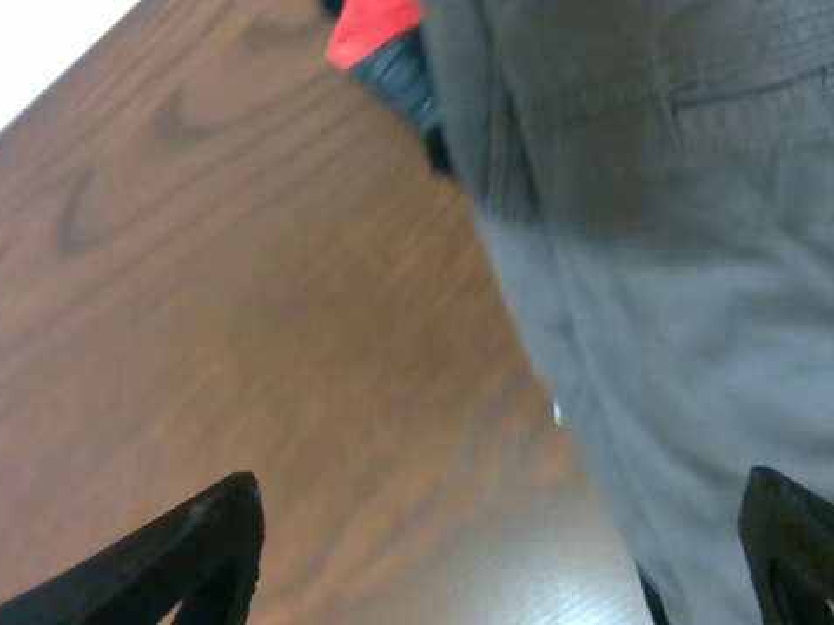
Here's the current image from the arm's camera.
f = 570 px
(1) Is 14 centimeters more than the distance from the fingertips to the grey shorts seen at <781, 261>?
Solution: no
